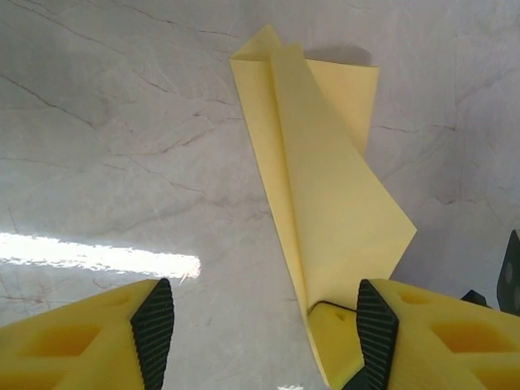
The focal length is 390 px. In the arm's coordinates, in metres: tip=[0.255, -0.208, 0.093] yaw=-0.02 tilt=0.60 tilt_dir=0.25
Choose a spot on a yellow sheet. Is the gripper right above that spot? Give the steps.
Yellow sheet: pixel (345, 234)
Where the gripper would land: (155, 193)
Gap right in the image: about 0.075 m
Gap up in the image: about -0.028 m
Image right, in the arm's axes = (cos(yaw), sin(yaw)) = (cos(-0.02), sin(-0.02)) = (1.000, -0.020)
Image up, in the arm's axes = (-sin(yaw), cos(yaw)) = (0.020, 1.000)
Move = gap right * image right + gap up * image up = 0.075 * (1.000, -0.020) + (-0.028) * (0.020, 1.000) = (0.074, -0.030) m
Target = tip + move = (0.255, -0.208) + (0.074, -0.030) = (0.329, -0.238) m
Length of the move = sqrt(0.074^2 + (-0.030)^2) = 0.080 m
Lined up (within 0.02 m)? 0.080 >= 0.02, so no
